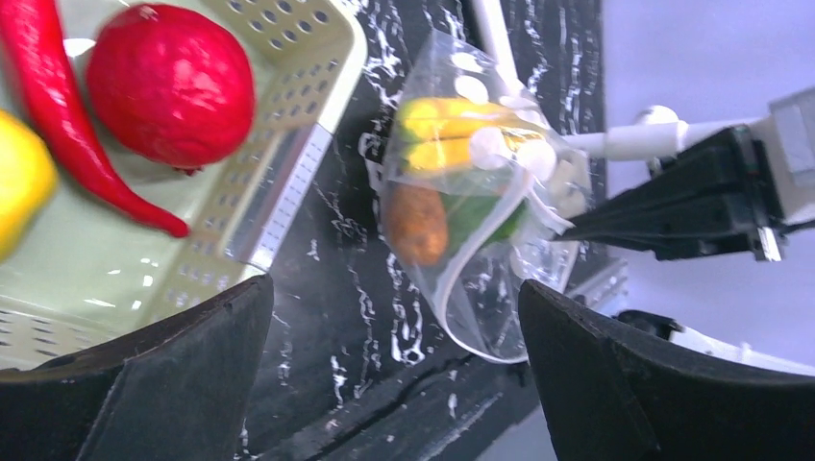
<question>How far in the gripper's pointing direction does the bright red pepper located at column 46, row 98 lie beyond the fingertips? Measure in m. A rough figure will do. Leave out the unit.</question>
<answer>0.08</answer>
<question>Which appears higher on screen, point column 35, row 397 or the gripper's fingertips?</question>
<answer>the gripper's fingertips</answer>
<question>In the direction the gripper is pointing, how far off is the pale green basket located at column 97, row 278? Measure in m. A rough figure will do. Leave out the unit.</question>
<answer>0.04</answer>
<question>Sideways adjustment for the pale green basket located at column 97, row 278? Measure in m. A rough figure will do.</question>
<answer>left by 0.16</answer>
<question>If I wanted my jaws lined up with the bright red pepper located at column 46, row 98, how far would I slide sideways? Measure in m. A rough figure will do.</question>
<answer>left by 0.15</answer>
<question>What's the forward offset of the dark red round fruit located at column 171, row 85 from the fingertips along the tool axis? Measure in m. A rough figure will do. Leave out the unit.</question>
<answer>0.08</answer>
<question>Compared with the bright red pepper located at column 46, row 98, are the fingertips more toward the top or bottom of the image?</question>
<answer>bottom</answer>
